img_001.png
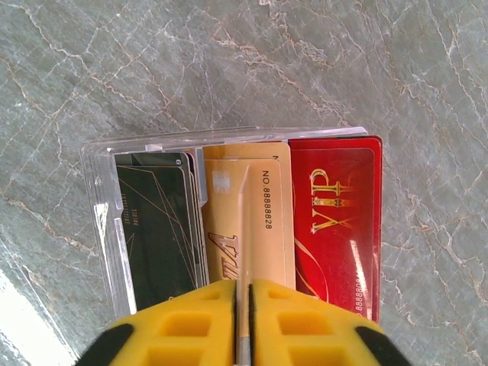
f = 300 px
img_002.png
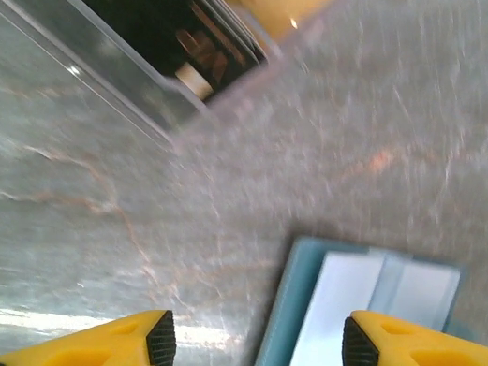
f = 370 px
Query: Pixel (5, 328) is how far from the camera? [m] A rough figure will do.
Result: 0.16 meters
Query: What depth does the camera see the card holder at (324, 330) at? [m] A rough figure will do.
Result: 0.22 meters
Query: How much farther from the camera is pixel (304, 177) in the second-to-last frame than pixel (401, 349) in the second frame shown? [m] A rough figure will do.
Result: 0.05 meters
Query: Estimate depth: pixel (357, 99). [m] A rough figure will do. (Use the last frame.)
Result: 0.21 meters
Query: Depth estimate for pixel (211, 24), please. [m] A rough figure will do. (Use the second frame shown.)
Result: 0.13 meters
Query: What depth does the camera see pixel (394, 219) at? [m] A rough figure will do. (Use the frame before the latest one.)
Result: 0.22 meters
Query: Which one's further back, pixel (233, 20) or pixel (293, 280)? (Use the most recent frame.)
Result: pixel (293, 280)
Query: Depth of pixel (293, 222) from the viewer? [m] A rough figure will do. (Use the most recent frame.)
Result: 0.21 meters
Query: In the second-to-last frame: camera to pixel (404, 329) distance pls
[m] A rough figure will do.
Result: 0.24 meters
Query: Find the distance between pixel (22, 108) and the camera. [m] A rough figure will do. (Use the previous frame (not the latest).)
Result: 0.14 meters
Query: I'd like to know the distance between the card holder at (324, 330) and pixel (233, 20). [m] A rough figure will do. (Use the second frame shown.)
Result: 0.18 meters
